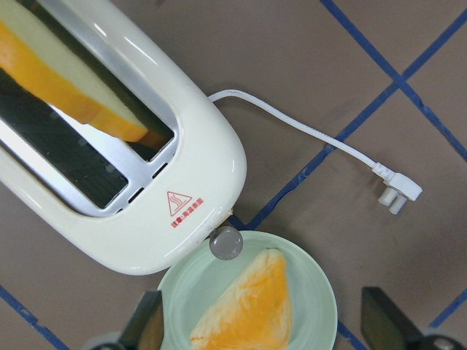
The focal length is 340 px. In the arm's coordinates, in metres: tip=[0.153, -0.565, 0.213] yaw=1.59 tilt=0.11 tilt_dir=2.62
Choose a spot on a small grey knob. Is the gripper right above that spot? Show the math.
Small grey knob: at (226, 240)
Going straight down, the gripper lands at: (235, 224)
Gap right in the picture ≈ -0.014 m
Gap up in the picture ≈ 0.010 m (measured parallel to the ground, though from here the point appears below the landing spot)
Picture right, in the arm's axes = (cos(yaw), sin(yaw)) = (cos(1.59), sin(1.59)) = (-0.019, 1.000)
Picture up, in the arm's axes = (-sin(yaw), cos(yaw)) = (-1.000, -0.019)
Move = gap right × picture right + gap up × picture up = -0.014 × (-0.019, 1.000) + 0.010 × (-1.000, -0.019) = (-0.010, -0.014) m
New position = tip + move = (0.153, -0.565) + (-0.010, -0.014) = (0.143, -0.579) m
Distance to move = √((-0.010)² + (-0.014)²) = 0.017 m
Lined up (within 0.02 m)? 0.017 < 0.02, so yes
